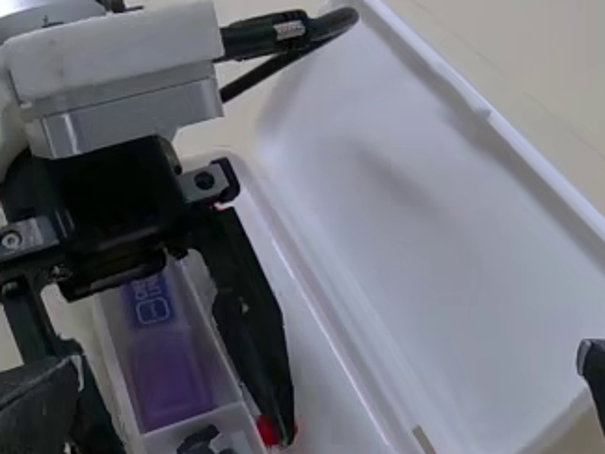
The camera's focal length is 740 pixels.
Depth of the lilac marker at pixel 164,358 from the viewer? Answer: approximately 26.2 centimetres
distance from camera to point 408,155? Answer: approximately 27.1 centimetres
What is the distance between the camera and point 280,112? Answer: approximately 34.5 centimetres
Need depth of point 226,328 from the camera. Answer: approximately 23.2 centimetres
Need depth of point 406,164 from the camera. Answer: approximately 27.2 centimetres
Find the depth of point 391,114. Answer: approximately 27.9 centimetres
